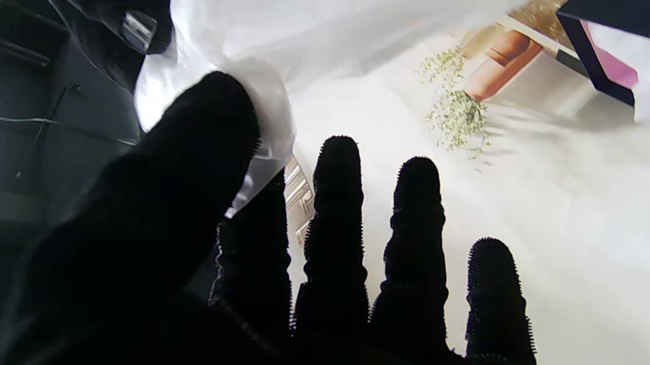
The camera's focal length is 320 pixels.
**Estimate the distance from the camera to the surface at x=516, y=90. I need it in centimeters. Just the number.**
65.6

**Estimate the distance from the camera to the surface at x=640, y=193. I need it in centimeters. Just the number.**
49.4

**Estimate the distance from the camera to the surface at x=477, y=57. I need it in centimeters. Just the number.**
73.6

**Estimate the distance from the camera to the surface at x=41, y=163. I need it in centimeters. Just the number.**
235.8

**Estimate the distance from the camera to the surface at x=554, y=116. I need it in centimeters. Just the number.**
59.8

**Estimate the distance from the camera to the surface at x=322, y=109. I need it in centimeters. Just the number.**
107.8

**Find the distance between the surface at x=456, y=294 and the camera. I need it in centimeters. Just the number.**
63.0

**How far is it from the surface at x=41, y=163 over to the surface at x=640, y=193? I need it in centimeters. Just the number.**
327.3

